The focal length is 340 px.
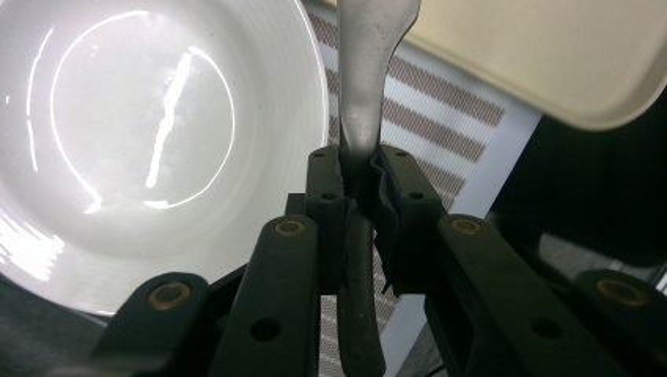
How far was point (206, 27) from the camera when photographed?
0.181 meters

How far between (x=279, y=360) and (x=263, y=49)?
0.519 ft

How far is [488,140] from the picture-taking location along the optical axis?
199 mm

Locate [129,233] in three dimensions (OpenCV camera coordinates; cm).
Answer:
(-11.9, 2.6, 19.8)

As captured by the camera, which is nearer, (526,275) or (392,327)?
(526,275)

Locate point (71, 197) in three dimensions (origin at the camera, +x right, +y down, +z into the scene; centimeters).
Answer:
(-15.2, 0.5, 19.6)

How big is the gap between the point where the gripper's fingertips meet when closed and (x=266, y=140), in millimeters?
91

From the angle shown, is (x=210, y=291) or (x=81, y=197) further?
(x=81, y=197)

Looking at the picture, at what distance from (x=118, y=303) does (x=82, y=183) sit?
0.240 ft

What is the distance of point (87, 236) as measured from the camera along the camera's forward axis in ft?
0.637

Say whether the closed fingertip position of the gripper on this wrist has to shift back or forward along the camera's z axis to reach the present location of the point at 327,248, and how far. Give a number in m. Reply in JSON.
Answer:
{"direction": "back", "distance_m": 0.028}

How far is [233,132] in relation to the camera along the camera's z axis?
194 mm

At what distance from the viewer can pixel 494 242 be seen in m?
0.070

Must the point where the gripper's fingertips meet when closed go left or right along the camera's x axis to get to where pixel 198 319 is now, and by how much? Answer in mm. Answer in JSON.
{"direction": "left", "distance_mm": 32}

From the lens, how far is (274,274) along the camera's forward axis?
62mm

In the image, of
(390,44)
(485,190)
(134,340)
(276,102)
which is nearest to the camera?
(134,340)

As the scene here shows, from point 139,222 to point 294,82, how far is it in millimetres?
124

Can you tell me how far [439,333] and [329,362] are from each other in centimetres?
16.9

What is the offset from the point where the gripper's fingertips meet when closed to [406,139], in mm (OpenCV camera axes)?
(33, -31, 87)

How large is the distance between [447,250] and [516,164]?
163 millimetres

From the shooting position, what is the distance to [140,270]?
19.3cm

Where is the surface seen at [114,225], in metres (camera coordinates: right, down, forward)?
(-0.128, 0.021, 0.198)

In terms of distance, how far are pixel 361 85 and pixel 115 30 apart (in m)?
0.163

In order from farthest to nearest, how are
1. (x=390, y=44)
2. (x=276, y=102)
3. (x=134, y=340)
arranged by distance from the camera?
(x=276, y=102) > (x=390, y=44) > (x=134, y=340)

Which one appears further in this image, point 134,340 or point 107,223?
point 107,223

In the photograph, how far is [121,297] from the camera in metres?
0.190

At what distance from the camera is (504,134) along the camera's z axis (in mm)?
199
